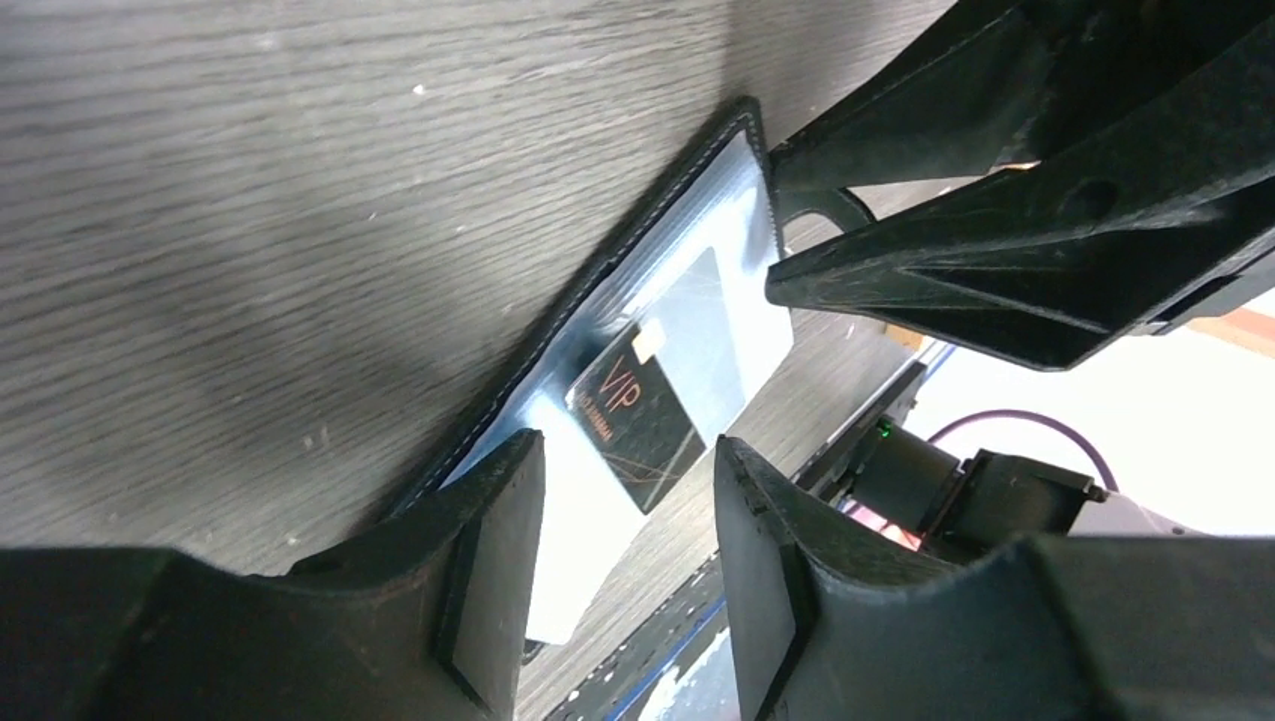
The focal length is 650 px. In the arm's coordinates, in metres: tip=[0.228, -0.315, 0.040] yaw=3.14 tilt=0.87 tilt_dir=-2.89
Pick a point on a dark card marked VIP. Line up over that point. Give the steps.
Dark card marked VIP: pixel (639, 421)
Spot straight below the gripper: (579, 412)
Offset right in the picture ≈ 0.021 m
Offset up in the picture ≈ -0.017 m
Picture right, in the arm's axes = (cos(yaw), sin(yaw)) = (cos(3.14), sin(3.14)) = (-1.000, 0.002)
Picture up, in the arm's axes = (-sin(yaw), cos(yaw)) = (-0.002, -1.000)
Move = offset right · picture right + offset up · picture up = 0.021 · (-1.000, 0.002) + (-0.017) · (-0.002, -1.000) = (-0.021, 0.017) m
Goal = tip + move = (0.228, -0.315) + (-0.021, 0.017) = (0.207, -0.298) m
Distance to move = √((-0.021)² + 0.017²) = 0.027 m
Lined up to begin with (within 0.02 m)? 0.027 ≥ 0.02, so no
